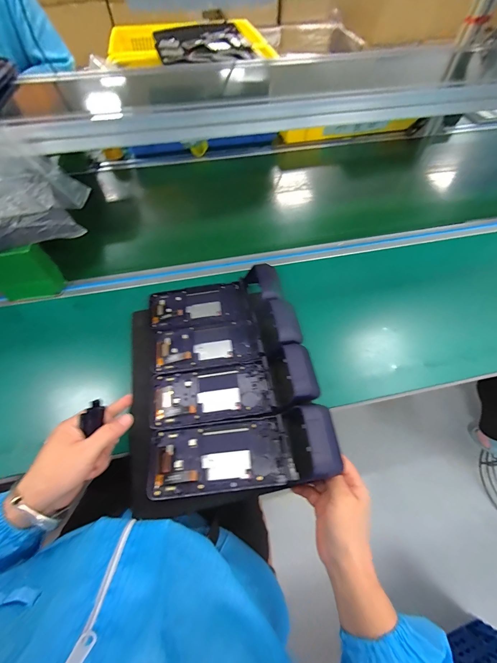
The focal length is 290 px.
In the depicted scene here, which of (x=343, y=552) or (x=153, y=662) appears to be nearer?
(x=153, y=662)

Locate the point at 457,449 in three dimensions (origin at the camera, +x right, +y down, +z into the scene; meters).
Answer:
(0.810, 0.455, 1.115)

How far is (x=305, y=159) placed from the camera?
2.974 ft

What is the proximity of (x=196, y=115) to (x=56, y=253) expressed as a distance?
0.372 metres

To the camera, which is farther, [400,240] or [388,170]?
[388,170]

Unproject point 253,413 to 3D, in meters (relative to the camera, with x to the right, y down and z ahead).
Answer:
(0.007, 0.110, 0.383)

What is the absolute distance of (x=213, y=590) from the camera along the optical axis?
24.4 cm

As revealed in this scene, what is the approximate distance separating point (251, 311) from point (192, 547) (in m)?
0.310

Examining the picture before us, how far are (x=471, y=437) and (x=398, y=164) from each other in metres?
1.027

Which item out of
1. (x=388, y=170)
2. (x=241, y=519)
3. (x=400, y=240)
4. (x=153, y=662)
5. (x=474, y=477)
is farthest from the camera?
(x=474, y=477)

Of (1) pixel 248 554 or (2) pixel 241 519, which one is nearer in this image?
(1) pixel 248 554

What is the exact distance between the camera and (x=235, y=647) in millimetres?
210

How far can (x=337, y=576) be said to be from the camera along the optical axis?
0.287 meters

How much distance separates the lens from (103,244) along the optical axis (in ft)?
1.999

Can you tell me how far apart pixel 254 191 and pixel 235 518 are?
0.842m

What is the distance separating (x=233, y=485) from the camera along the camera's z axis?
0.338m

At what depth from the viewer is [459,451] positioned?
1.110 meters

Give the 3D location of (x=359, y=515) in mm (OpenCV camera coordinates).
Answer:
(115, 192, 300)

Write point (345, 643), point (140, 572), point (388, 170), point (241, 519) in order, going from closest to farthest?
point (140, 572), point (345, 643), point (241, 519), point (388, 170)

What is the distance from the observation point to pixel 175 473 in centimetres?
34.3

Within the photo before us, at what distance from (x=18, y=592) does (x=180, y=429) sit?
0.191 m

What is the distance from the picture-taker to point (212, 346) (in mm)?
446

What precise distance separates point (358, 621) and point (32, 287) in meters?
0.626
